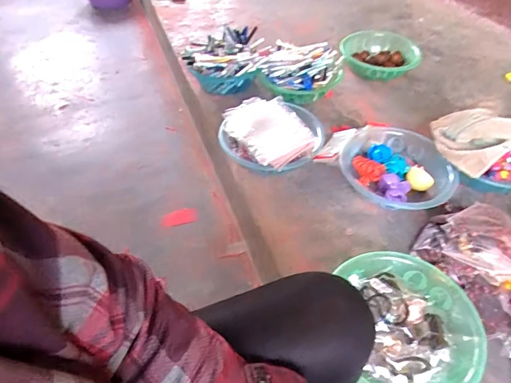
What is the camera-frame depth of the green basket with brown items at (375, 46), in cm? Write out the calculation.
Opposite edges: (340, 52), (422, 56)
Actual size across the line of sight ≈ 25.1 cm
Size in pixels = √((422 − 340)² + (56 − 52)²) = 82 px
Focal length ≈ 370 px
Distance = focal length × actual size / size in pixels = 370 × 25.1 / 82 = 113.3 cm
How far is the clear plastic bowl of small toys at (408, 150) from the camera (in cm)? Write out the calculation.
Opposite edges: (340, 169), (456, 170)
Actual size across the line of sight ≈ 25.8 cm
Size in pixels = √((456 − 340)² + (170 − 169)²) = 116 px
Distance = focal length × actual size / size in pixels = 370 × 25.8 / 116 = 82.3 cm
